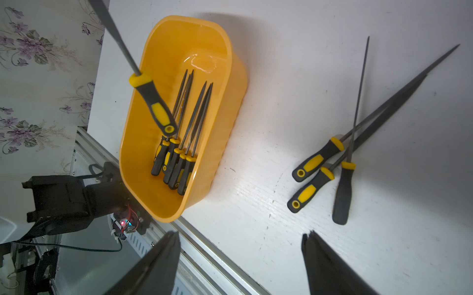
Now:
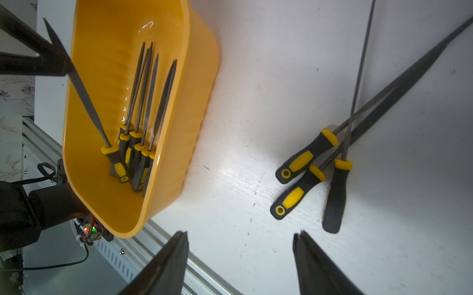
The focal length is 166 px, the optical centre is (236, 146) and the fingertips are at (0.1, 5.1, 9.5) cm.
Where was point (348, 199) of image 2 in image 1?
[353, 196]
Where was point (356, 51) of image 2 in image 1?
[356, 77]
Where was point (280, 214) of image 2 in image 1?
[296, 207]
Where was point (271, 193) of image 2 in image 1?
[288, 191]
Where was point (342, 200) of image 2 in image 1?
[348, 196]
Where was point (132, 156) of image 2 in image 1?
[171, 159]
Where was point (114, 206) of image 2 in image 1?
[156, 198]
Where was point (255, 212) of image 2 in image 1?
[274, 208]
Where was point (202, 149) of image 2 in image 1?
[229, 154]
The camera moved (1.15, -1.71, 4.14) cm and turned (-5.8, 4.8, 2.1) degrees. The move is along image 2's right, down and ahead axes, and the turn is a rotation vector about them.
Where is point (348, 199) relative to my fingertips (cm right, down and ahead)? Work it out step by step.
Same point in image 1: (353, 196)
Lens distortion: small
Without the rotation = (353, 196) rotated by (5.8, -4.8, -2.1) degrees = (332, 172)
Parallax in y = 172 - 199 = -27 px
Pixels from centre = 172 - 146 = 26 px
Depth = (focal length · move down - pixels from centre · move ahead) / parallax = (166 · (-1.71) - 26 · 4.14) / (-27) = (-283.86 - 107.64) / (-27) = -391.5 / (-27) = 14.5 cm
Right of the camera ≈ 9.7 cm
Down from the camera ≈ 4.3 cm
From the fingertips = (right, down, depth) - fingertips = (9.7, 4.3, 14.5) - (0.1, 5.1, 9.5) = (9.6, -0.8, 5.0) cm
Between the fingers? no
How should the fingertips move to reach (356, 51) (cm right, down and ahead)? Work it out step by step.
Same point in image 1: (356, 77)
Lens distortion: small
Without the rotation = (356, 77) rotated by (5.8, -4.8, -2.1) degrees = (338, 57)
Parallax in x = 338 - 356 = -18 px
Pixels from centre = 338 - 236 = 102 px
Depth = (focal length · move right - pixels from centre · move ahead) / parallax = (166 · 1.15 - 102 · 4.14) / (-18) = (190.9 - 422.28) / (-18) = -231.38 / (-18) = 12.9 cm
Right of the camera ≈ 9.3 cm
Down from the camera ≈ -7.0 cm
From the fingertips = (right, down, depth) - fingertips = (9.3, -7.0, 12.9) - (0.1, 5.1, 9.5) = (9.2, -12.1, 3.4) cm
Between the fingers? no
